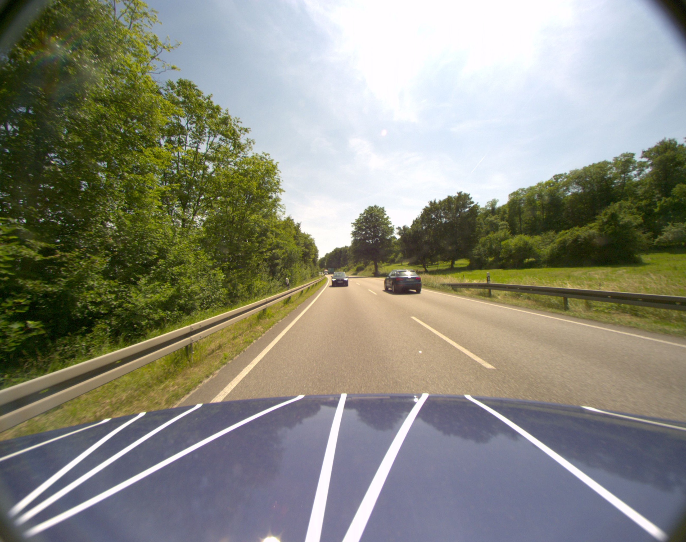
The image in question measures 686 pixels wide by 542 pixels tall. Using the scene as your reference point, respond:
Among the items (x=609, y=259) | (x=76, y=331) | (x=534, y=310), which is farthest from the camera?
(x=609, y=259)

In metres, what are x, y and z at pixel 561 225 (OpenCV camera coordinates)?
(67.62, -14.97, 74.92)

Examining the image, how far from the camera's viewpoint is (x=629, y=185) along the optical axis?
69356mm

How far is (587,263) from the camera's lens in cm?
3549

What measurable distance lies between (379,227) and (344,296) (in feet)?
157

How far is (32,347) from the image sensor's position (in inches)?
178

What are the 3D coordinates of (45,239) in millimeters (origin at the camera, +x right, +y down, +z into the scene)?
(-6013, -688, 4848)

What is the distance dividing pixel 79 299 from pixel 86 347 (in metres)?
0.98

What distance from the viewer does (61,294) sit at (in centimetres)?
470

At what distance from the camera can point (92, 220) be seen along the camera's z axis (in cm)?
582

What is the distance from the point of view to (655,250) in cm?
5390

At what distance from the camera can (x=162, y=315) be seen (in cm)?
768

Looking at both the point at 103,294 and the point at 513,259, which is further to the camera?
the point at 513,259

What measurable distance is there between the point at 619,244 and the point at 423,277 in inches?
1548

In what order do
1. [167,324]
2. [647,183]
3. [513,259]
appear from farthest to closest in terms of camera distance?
[647,183] → [513,259] → [167,324]

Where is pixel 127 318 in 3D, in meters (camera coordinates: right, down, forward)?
(-5.56, 1.14, 6.19)

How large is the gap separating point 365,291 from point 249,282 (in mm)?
8780

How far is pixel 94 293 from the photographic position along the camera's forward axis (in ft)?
18.9

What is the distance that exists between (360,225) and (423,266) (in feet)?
94.0

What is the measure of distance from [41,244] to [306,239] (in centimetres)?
3903

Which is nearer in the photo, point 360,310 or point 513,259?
point 360,310

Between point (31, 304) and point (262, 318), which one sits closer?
point (31, 304)

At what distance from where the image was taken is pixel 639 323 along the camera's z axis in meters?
7.00
